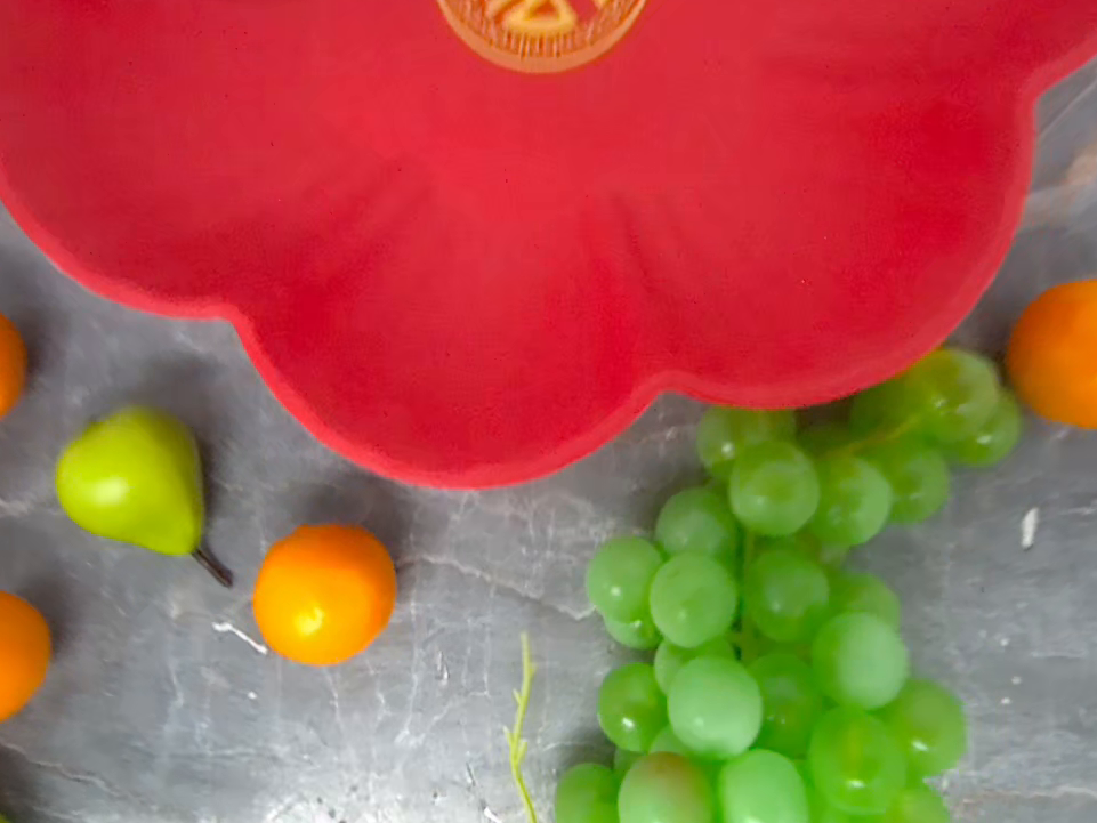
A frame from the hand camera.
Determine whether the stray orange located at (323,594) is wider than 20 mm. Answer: Yes
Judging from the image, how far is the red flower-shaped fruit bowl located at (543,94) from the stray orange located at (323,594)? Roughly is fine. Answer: Roughly 129 mm
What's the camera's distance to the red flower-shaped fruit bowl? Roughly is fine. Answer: Roughly 199 mm
